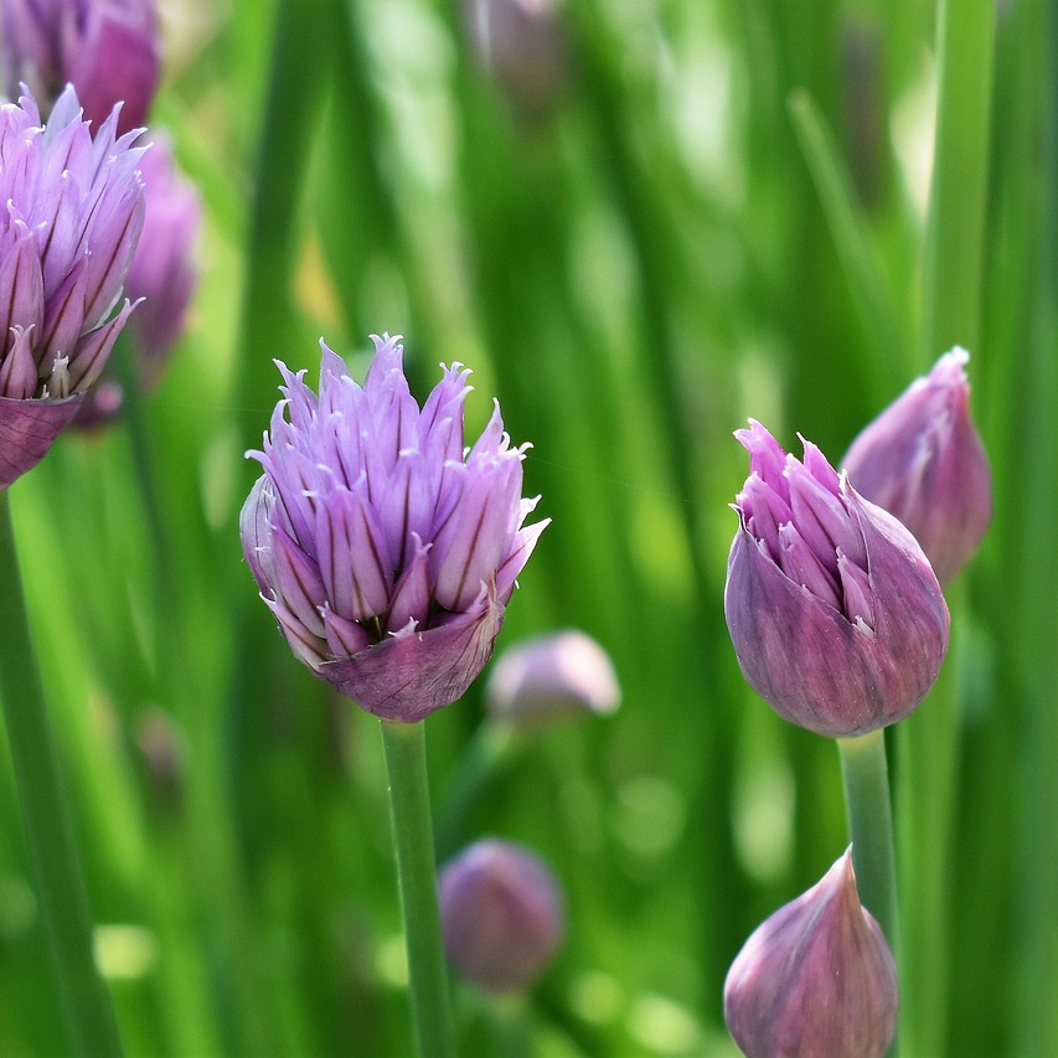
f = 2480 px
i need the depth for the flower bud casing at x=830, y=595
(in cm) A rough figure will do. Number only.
16

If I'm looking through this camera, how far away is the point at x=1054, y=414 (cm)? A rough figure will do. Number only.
19

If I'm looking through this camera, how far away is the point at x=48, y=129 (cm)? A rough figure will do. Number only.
15

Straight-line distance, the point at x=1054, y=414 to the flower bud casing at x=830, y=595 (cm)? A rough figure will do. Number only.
5

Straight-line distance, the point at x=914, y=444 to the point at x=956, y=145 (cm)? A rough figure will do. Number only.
2

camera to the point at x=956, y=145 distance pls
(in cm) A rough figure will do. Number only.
18

